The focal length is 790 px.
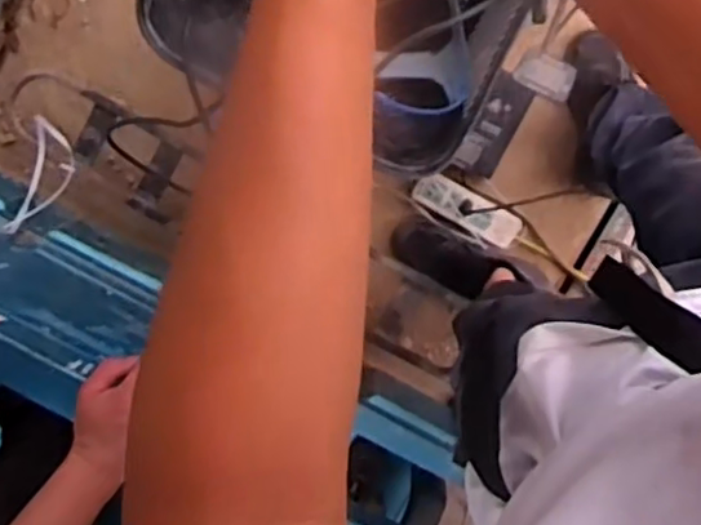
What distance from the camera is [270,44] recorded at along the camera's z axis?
0.895ft

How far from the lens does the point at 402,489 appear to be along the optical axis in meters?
1.34

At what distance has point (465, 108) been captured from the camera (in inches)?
25.62

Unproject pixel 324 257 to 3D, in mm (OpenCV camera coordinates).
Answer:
(-10, -3, 286)

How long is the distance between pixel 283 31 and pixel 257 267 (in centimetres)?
8.3

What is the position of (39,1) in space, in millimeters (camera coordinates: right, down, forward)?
(-529, -444, 1298)

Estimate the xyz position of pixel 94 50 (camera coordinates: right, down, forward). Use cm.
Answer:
(-43.9, -36.4, 131.8)

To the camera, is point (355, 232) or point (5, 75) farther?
point (5, 75)

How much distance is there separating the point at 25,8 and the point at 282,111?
1209 millimetres

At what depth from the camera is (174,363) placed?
27.5 cm

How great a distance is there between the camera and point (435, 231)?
4.244 ft

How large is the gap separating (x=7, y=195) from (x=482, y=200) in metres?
0.75

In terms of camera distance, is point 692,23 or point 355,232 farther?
point 355,232

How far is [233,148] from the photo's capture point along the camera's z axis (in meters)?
0.28

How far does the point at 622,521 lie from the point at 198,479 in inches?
6.93

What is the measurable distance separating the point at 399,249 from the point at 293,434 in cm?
105.6

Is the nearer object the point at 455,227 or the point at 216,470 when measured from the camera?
the point at 216,470

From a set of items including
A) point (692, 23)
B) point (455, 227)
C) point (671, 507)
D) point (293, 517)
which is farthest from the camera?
point (455, 227)

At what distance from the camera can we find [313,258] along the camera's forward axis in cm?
28.2

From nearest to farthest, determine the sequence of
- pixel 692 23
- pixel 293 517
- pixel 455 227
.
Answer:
pixel 692 23, pixel 293 517, pixel 455 227

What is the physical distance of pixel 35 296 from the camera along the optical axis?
3.229ft

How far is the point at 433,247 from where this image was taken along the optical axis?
4.252 feet

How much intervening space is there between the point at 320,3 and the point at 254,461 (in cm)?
16.1
